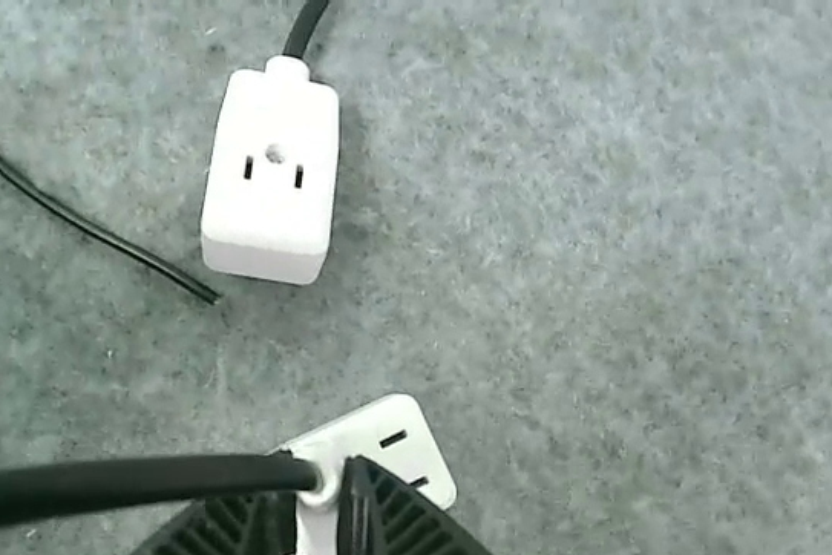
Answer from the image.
What's the white plug at (268,203)'s width in cm?

3.0

how long is the white plug at (268,203)
Answer in cm.

5.8

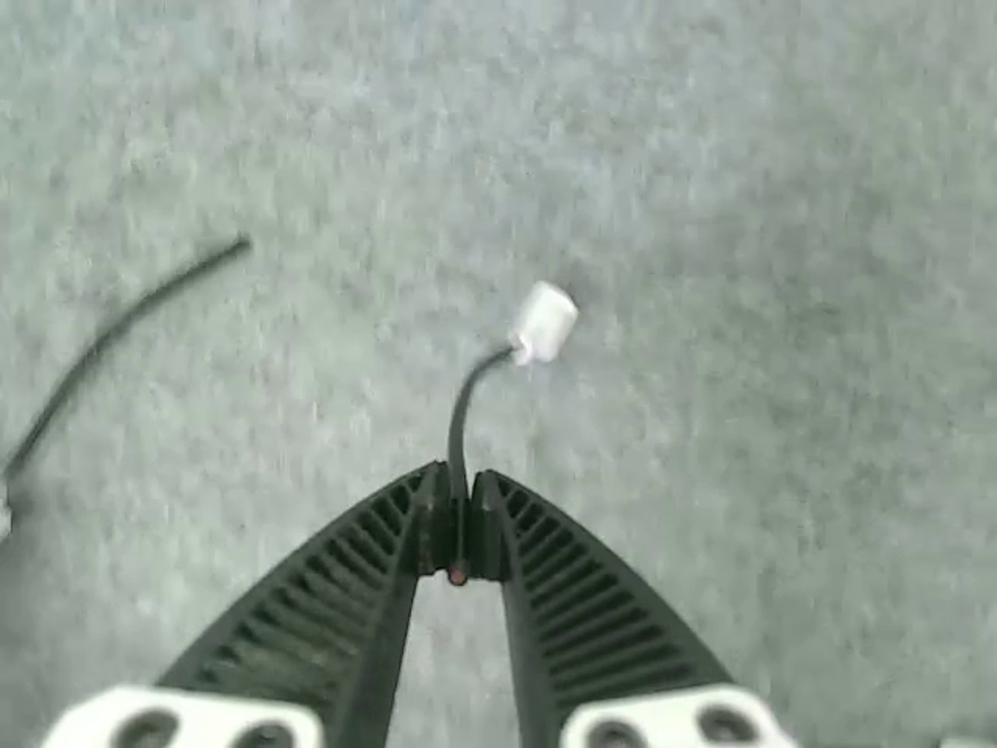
What's the small white plug at (549,312)'s width in cm?

2.0

how long is the small white plug at (549,312)
Answer in cm.

3.2

